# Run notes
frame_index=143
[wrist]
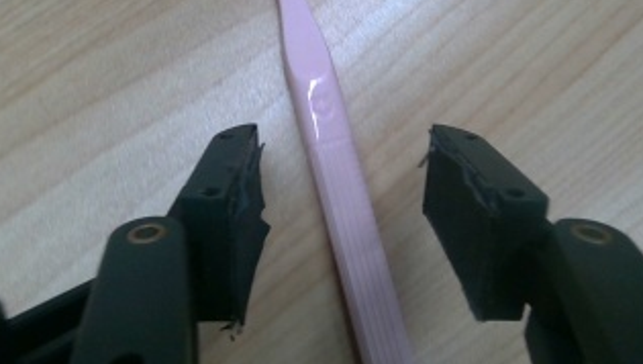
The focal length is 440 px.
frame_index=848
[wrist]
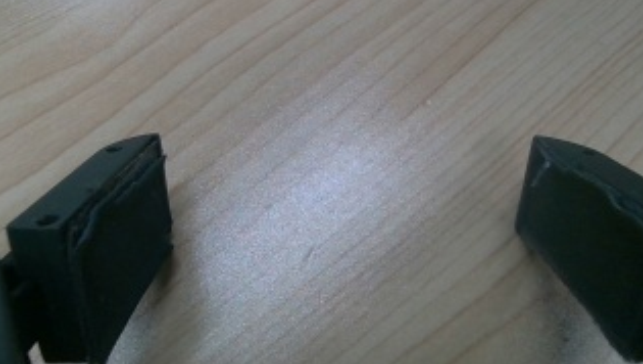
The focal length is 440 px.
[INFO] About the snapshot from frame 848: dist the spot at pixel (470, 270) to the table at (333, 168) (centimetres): 3.9
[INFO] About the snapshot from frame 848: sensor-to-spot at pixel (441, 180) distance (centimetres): 10.8
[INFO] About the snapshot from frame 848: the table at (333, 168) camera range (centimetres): 10.9
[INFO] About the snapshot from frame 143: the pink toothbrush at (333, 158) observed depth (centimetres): 11.8
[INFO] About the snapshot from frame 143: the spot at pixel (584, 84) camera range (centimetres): 13.1
